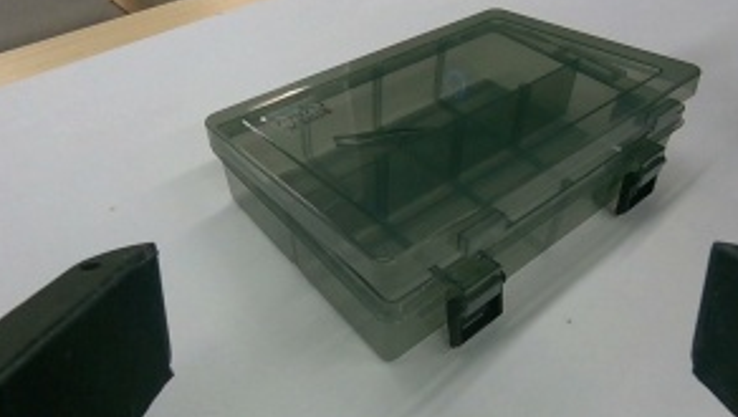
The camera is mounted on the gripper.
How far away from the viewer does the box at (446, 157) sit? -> Roughly 27.6 centimeters.
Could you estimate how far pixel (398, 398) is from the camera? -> Somewhere near 20.6 centimeters.
